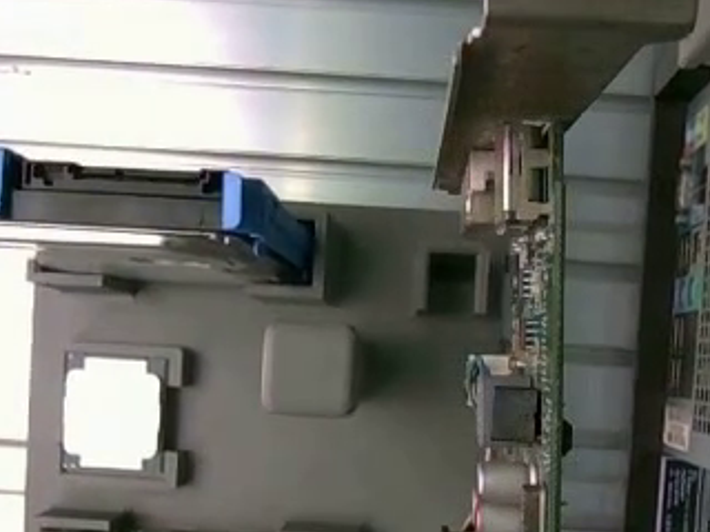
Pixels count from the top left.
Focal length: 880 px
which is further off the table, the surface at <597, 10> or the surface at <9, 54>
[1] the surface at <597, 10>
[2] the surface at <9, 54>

[1] the surface at <597, 10>

